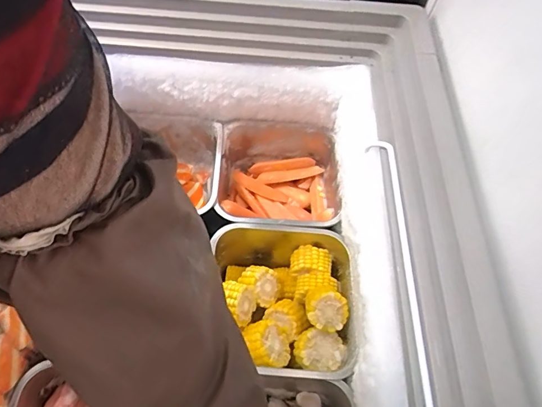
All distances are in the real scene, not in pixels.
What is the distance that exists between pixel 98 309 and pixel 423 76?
395 millimetres

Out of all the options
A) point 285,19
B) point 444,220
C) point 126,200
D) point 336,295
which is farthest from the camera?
point 285,19

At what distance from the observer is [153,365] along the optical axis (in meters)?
0.231

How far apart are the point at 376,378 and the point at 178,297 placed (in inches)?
8.91

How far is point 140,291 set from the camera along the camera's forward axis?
0.671 ft

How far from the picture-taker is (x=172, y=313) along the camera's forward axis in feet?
0.731

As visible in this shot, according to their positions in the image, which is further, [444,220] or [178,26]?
[178,26]

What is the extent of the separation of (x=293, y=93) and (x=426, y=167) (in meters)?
0.215

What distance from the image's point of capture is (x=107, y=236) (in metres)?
0.190

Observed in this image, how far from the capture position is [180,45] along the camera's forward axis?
0.529 metres

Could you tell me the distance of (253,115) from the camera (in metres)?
0.594

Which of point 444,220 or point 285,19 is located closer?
point 444,220

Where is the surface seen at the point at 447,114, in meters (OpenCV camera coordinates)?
(0.162, -0.082, 0.401)

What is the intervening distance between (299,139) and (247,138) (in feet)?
0.257

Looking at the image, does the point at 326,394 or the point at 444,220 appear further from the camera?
the point at 326,394

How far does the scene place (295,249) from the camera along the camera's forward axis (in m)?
0.544

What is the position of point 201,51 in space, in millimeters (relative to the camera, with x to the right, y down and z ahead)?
(-88, -193, 529)

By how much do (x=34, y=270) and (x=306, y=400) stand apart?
0.367 metres

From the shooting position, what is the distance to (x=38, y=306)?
0.641 ft

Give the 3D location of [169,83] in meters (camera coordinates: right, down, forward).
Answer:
(-0.134, -0.158, 0.548)

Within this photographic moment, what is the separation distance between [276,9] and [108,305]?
427mm

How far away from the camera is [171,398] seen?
0.795ft

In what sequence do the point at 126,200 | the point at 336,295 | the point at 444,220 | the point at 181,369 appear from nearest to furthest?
1. the point at 126,200
2. the point at 181,369
3. the point at 444,220
4. the point at 336,295
